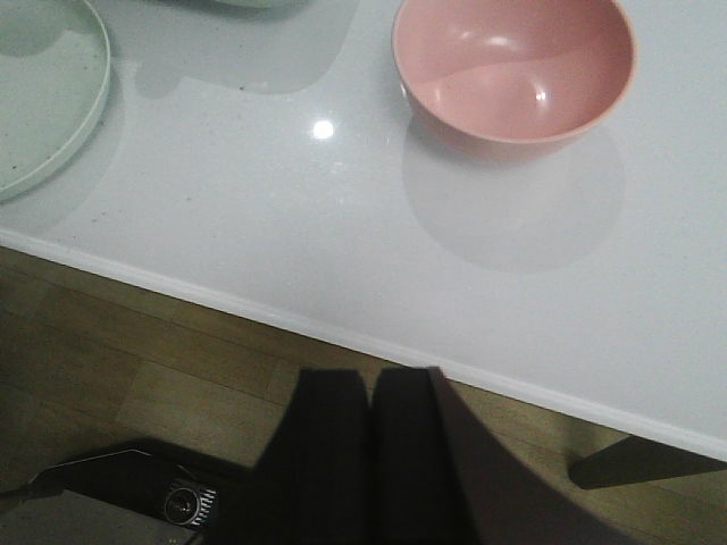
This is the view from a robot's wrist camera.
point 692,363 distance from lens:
31 cm.
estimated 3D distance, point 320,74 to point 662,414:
29 cm.
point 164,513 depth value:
88 cm.
